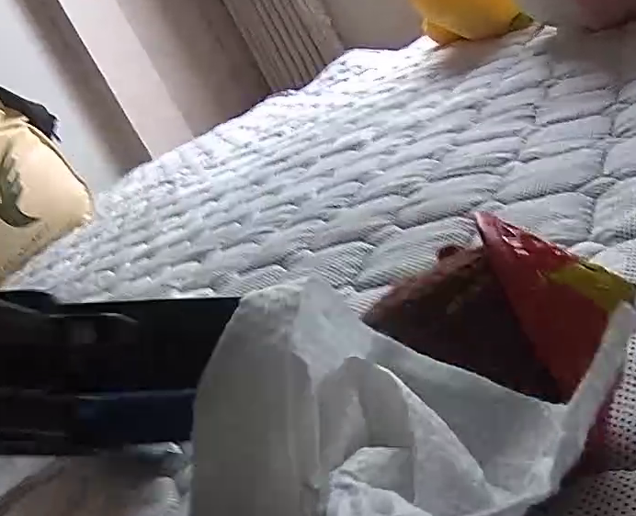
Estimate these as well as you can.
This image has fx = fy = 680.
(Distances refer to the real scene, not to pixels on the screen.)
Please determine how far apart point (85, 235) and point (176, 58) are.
Straight line: 1.31 m.
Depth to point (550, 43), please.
0.77 m, roughly.
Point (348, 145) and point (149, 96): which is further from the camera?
Point (149, 96) sits farther back.
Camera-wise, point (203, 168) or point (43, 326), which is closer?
The nearer one is point (43, 326).
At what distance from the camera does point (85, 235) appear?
I'd say 1.25 m.
